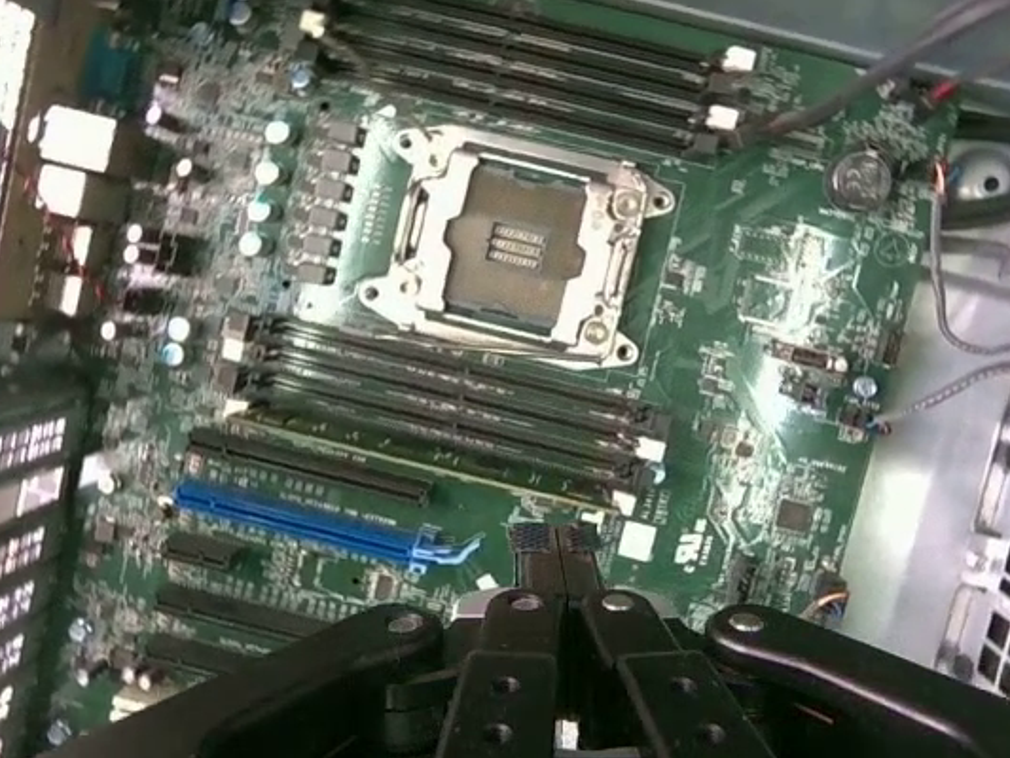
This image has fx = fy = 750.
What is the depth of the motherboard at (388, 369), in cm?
27.8
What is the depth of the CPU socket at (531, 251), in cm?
26.8
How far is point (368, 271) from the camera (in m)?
0.274
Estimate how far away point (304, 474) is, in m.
0.271
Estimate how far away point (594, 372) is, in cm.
27.3
